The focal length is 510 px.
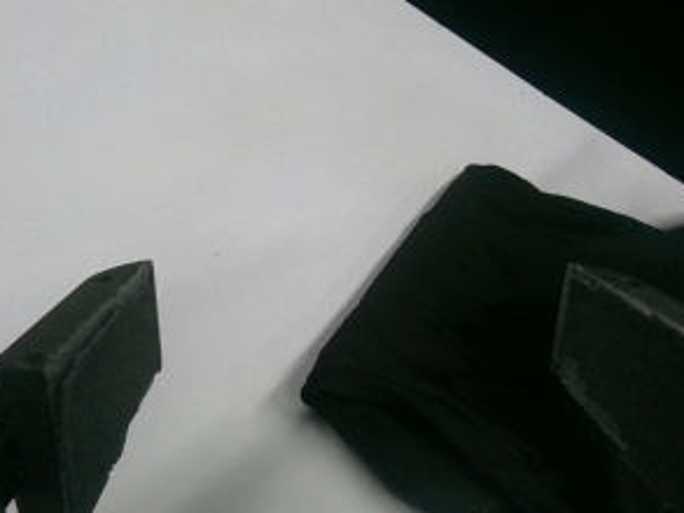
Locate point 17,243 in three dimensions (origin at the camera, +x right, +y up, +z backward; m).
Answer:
(-0.113, 0.004, -0.170)

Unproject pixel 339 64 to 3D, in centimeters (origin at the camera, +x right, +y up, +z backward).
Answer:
(-0.2, 13.7, -36.1)

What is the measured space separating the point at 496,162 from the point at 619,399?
0.929 feet

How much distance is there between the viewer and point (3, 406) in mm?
61

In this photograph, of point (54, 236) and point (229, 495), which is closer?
point (229, 495)

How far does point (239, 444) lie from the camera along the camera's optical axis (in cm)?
15.6

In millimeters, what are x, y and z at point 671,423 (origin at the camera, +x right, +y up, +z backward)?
(46, -24, -74)

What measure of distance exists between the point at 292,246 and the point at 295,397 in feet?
0.240

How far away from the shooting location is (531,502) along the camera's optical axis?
0.171 m

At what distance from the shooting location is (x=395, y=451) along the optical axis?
166 millimetres

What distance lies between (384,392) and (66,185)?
146 millimetres

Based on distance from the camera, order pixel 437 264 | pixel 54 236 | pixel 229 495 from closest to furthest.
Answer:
pixel 229 495
pixel 54 236
pixel 437 264

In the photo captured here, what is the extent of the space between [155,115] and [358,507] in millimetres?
199

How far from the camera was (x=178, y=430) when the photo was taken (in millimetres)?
152

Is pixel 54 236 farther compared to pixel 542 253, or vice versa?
pixel 542 253

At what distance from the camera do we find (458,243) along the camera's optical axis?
25.0cm

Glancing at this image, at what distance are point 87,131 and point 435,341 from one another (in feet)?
0.576

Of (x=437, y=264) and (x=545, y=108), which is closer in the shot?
(x=437, y=264)

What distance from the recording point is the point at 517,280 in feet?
0.822

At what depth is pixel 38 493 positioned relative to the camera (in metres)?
0.064

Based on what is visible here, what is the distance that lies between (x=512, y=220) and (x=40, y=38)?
27.1 cm

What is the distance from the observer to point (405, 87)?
0.373m

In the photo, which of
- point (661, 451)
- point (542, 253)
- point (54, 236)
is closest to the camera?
point (661, 451)
